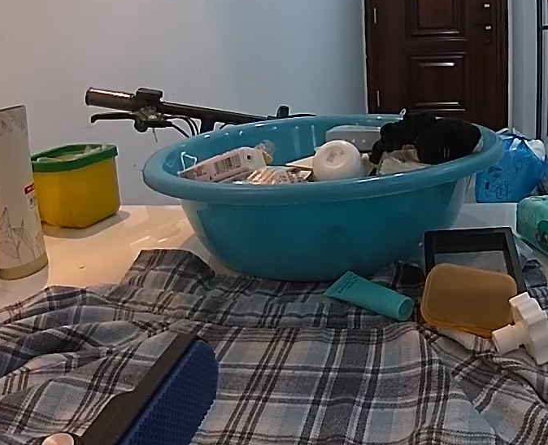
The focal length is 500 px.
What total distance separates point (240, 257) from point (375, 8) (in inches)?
155.66

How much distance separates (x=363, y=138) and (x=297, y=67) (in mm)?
2247

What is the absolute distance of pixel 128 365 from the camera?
0.313 metres

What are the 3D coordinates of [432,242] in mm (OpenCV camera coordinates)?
(119, 15, 365)

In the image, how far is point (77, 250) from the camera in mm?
545

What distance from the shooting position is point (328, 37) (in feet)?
9.842

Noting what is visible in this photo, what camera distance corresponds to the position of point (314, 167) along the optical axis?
39.4cm

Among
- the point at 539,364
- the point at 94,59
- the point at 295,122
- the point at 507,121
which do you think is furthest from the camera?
the point at 507,121

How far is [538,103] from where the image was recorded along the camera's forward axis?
272.6cm

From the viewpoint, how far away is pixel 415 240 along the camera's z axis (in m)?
0.386

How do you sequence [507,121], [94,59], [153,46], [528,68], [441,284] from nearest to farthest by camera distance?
1. [441,284]
2. [94,59]
3. [153,46]
4. [528,68]
5. [507,121]

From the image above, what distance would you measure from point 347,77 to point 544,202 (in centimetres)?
324.6

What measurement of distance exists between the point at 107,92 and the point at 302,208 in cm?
68.0

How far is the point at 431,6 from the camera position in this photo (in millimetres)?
3665

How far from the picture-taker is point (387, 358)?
0.295 m

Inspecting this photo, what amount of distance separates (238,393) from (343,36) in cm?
340.7

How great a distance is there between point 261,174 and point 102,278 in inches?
7.64

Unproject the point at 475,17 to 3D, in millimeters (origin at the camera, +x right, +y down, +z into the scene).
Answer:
(1556, -1673, 3561)

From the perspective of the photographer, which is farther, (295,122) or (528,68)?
(528,68)

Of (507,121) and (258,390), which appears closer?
(258,390)

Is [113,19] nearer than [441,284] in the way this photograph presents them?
No

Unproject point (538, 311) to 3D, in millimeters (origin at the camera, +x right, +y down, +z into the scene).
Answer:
(148, 53, 254)

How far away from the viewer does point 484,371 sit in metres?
0.263
